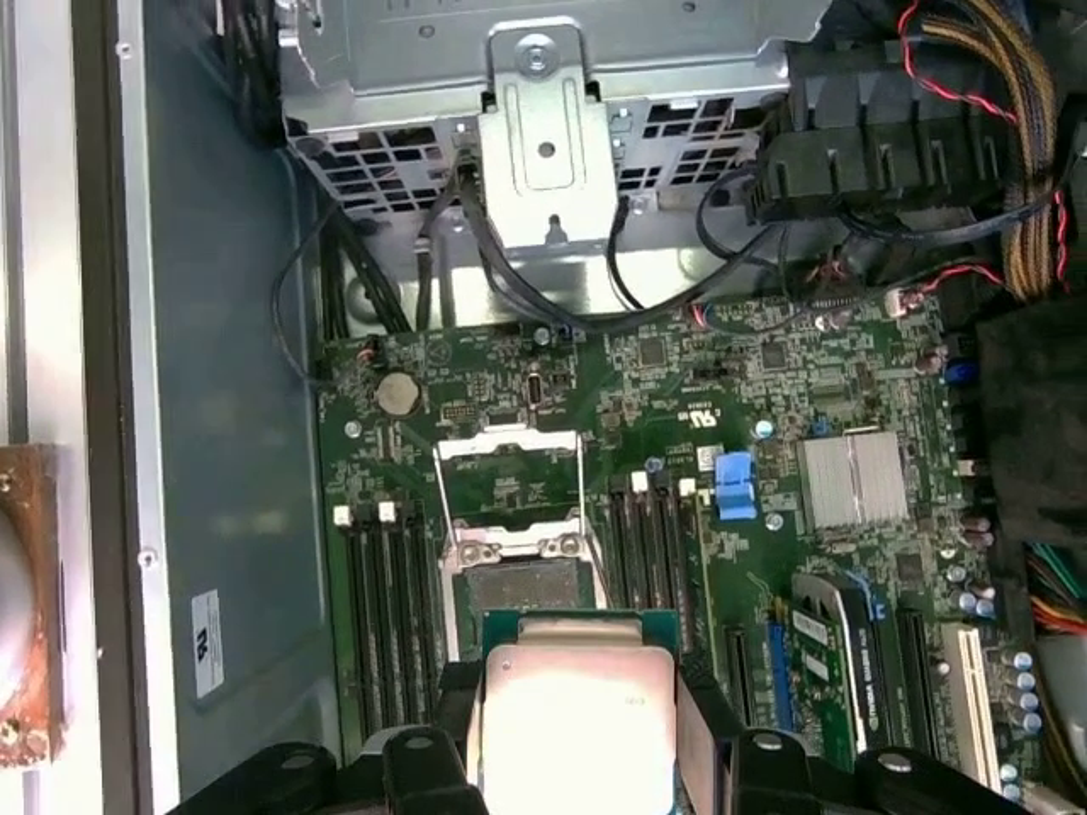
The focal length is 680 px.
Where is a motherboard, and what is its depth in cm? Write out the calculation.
Position in the image: (753, 479)
Edges: (328, 547), (985, 547)
Size in pixels = 985 − 328 = 657 px
Actual size ≈ 30.8 cm
Distance from the camera = focal length × actual size ÷ size in pixels = 680 × 30.8 ÷ 657 = 31.9 cm
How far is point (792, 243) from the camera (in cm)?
32.6
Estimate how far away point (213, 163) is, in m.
0.237
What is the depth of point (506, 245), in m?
0.246
